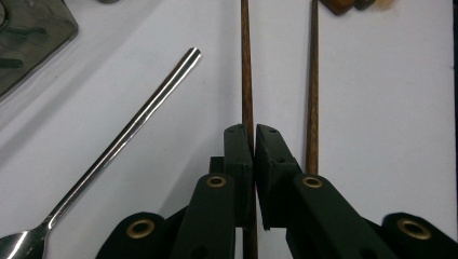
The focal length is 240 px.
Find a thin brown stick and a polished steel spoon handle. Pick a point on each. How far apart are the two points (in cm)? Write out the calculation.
Thin brown stick: pixel (312, 123), depth ≈ 15.0 cm
Polished steel spoon handle: pixel (189, 59), depth ≈ 16.4 cm
Gap in the image plane ≈ 9.3 cm
Depth gap = 16.4 - 15.0 = 1.4 cm
Straight-line distance = √(gap in the image plane² + depth gap²) = √(9.3² + 1.4²) = 9.4 cm
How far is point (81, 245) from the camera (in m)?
0.108
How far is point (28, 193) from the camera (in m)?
0.116
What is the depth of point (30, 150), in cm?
12.6
